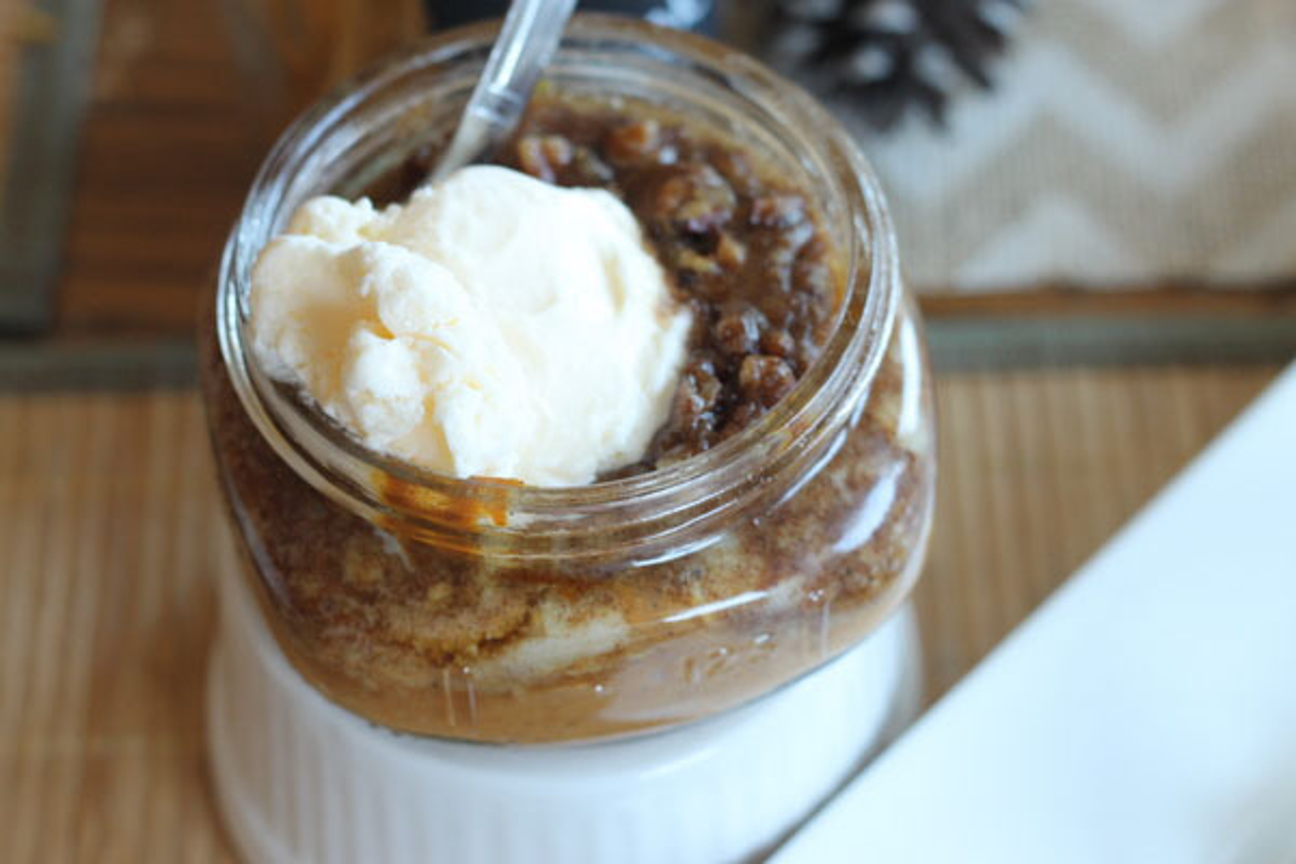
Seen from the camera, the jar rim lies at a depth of 0.30 m.
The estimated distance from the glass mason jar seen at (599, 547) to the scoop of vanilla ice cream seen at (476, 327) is 0.03 m.
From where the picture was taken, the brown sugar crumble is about 0.33 m away.
